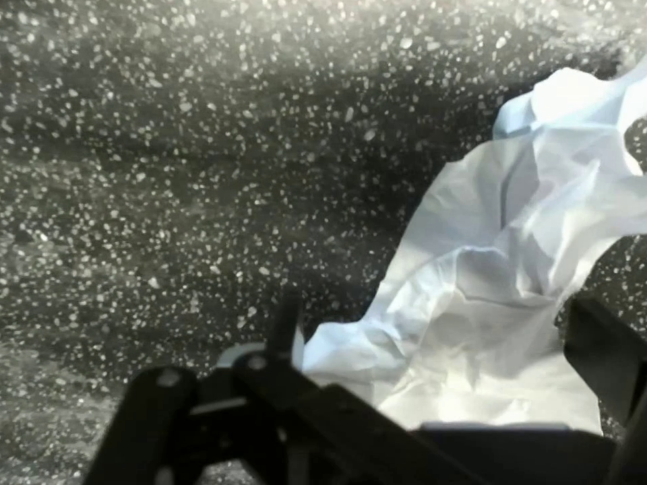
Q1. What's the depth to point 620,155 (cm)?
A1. 14.0 cm

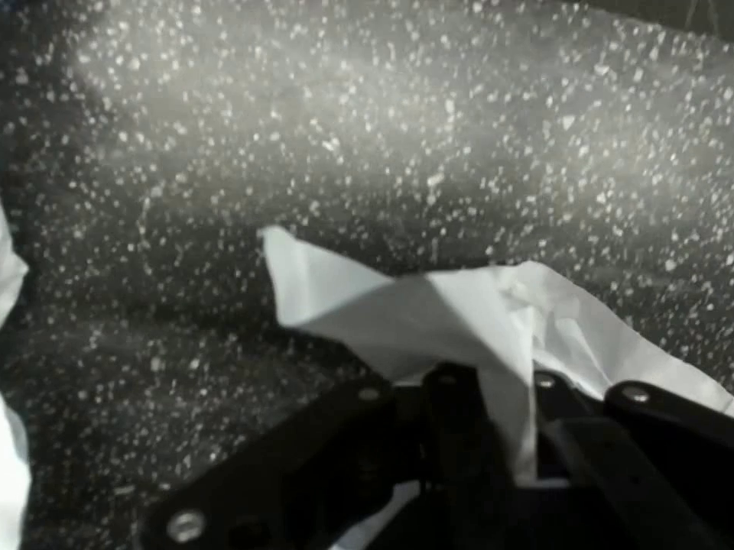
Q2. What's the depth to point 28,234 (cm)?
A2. 16.8 cm

